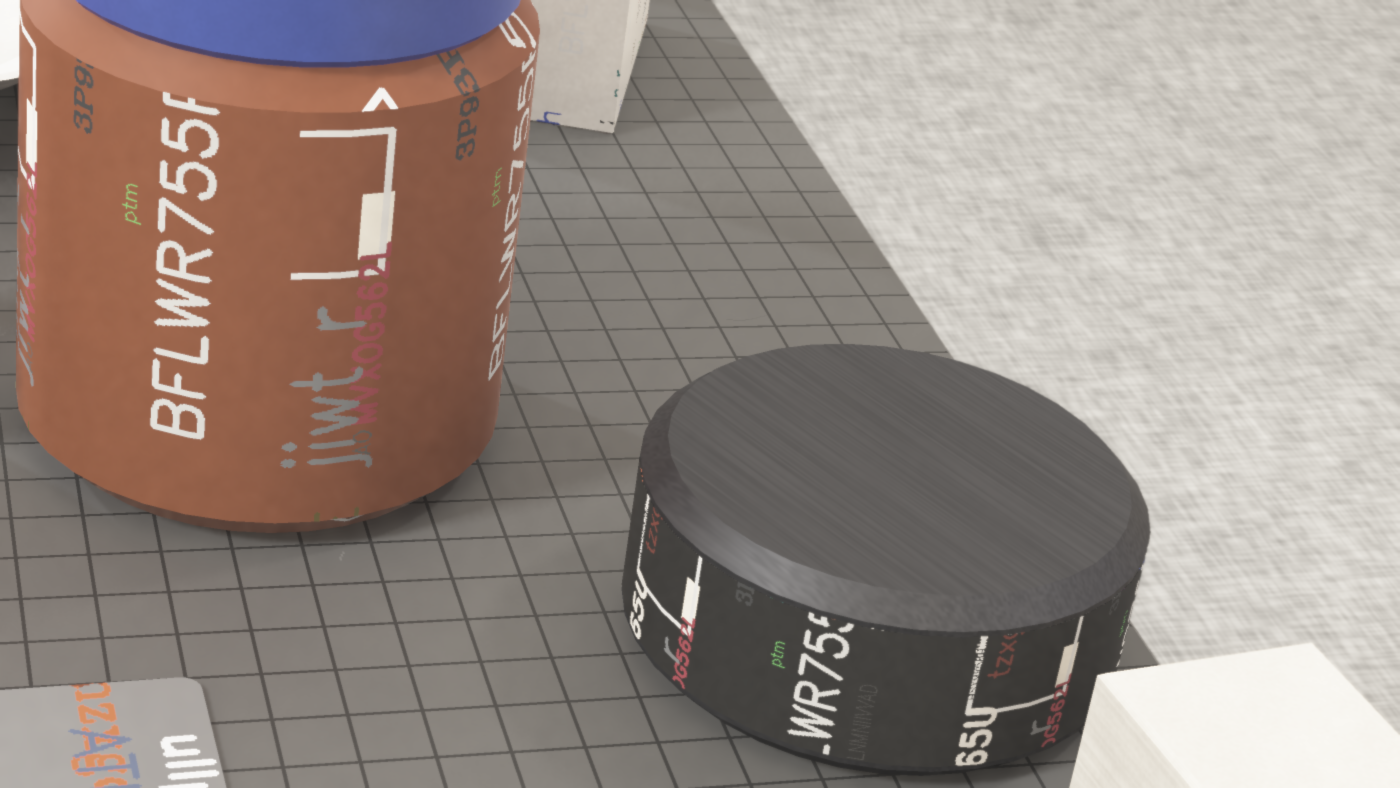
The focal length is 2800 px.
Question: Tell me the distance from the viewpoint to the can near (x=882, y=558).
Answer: 43.5 cm

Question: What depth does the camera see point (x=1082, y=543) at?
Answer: 44.6 cm

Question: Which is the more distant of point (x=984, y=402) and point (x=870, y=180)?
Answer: point (x=870, y=180)

